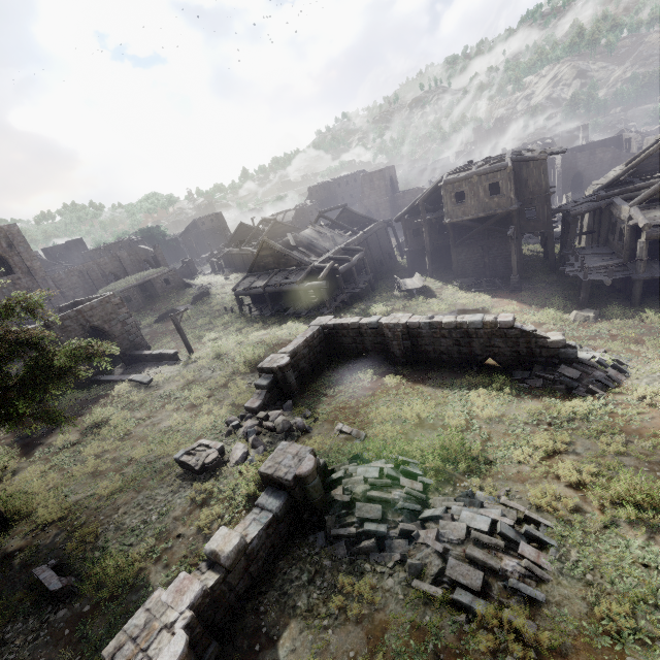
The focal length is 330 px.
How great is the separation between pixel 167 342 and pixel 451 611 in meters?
28.8

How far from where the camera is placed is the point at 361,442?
1257 centimetres

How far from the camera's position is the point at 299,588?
8.18m

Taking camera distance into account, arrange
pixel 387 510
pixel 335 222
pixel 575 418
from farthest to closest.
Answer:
1. pixel 335 222
2. pixel 575 418
3. pixel 387 510

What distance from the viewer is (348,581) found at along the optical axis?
7945 mm

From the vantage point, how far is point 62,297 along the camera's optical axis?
127ft

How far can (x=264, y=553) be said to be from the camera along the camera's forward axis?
8.63m

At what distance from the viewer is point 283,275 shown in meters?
30.0

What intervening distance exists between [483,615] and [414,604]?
138 centimetres

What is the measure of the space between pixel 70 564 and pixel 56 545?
1.21m

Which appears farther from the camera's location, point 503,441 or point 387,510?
point 503,441

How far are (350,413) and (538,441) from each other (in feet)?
23.0

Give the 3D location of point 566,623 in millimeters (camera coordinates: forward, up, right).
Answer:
(6098, -5421, 4373)

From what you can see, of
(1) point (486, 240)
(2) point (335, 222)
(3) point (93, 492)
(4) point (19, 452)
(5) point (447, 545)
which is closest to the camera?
(5) point (447, 545)

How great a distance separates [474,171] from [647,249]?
11.6m

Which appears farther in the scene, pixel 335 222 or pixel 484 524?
pixel 335 222

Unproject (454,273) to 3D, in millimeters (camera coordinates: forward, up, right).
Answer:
(29969, 5104, 11285)

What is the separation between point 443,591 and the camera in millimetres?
7004

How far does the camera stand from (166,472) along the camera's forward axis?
12898 mm

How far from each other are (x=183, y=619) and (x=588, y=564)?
27.5 ft

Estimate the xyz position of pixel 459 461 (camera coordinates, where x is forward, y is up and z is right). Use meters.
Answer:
(10.73, -4.27, 4.21)

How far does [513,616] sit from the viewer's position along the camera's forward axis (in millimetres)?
6293

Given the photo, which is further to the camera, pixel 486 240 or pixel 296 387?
pixel 486 240
